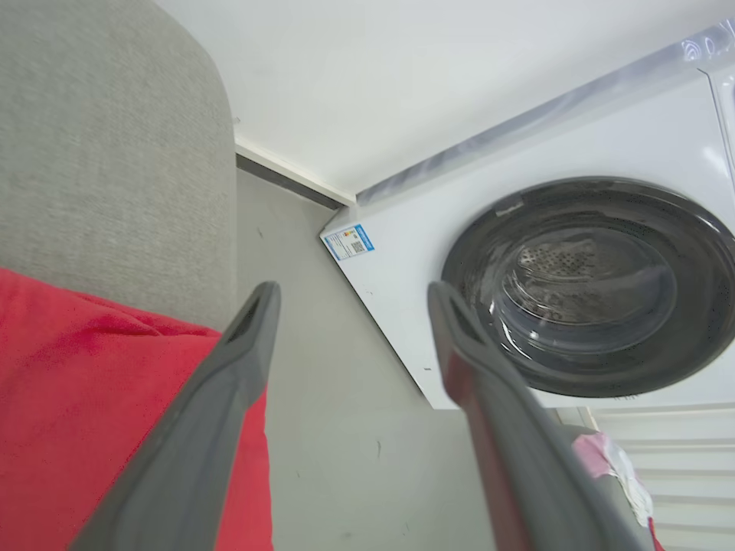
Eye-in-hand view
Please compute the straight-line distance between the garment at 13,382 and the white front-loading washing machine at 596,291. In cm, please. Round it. 74 cm
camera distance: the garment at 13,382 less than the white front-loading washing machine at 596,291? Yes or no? Yes
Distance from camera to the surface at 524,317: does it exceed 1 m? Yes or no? No
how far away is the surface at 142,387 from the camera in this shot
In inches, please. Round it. 7 in
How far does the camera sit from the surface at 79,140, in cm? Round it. 20 cm
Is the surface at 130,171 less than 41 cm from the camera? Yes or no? Yes
